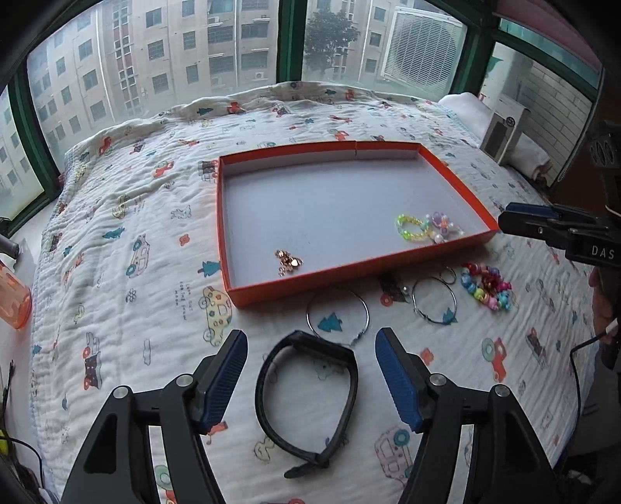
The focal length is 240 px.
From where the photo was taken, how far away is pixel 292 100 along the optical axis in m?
0.409

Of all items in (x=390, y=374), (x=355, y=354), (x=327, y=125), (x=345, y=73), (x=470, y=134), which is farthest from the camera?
(x=470, y=134)

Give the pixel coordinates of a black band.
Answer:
[307, 403]

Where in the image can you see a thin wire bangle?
[337,316]

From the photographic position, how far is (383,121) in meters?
0.417

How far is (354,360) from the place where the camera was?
5.71 inches

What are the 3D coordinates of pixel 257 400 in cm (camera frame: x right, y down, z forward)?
(-3.4, 8.3, 13.3)

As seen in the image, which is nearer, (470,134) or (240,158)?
(240,158)

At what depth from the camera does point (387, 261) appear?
0.188 meters

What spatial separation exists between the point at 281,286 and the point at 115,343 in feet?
0.527

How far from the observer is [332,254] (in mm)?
215

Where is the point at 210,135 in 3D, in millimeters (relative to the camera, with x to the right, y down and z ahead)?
(-167, -223, 327)

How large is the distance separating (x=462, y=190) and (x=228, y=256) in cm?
29.8

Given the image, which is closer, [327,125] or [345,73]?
[327,125]

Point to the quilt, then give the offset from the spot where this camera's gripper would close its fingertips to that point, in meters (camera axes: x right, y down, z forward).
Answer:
(117,240), offset (-0.225, -0.068, 0.077)

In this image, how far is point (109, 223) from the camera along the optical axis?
21.8 centimetres

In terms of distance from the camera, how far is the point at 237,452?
0.395 feet

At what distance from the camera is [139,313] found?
6.62 inches

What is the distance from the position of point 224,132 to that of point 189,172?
119mm

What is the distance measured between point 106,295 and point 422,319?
29.9cm
